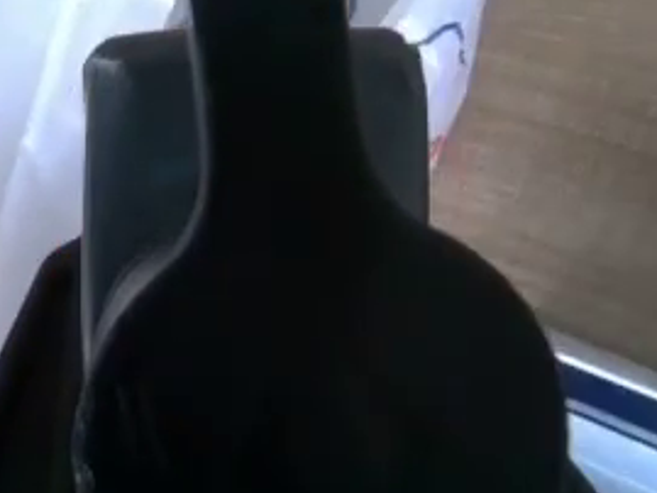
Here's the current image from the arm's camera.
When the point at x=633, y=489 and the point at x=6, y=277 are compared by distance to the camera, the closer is the point at x=633, y=489.
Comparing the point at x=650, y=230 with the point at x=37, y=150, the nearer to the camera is the point at x=650, y=230.
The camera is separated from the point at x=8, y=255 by 32.5 cm.
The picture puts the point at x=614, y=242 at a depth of 27.1 cm.
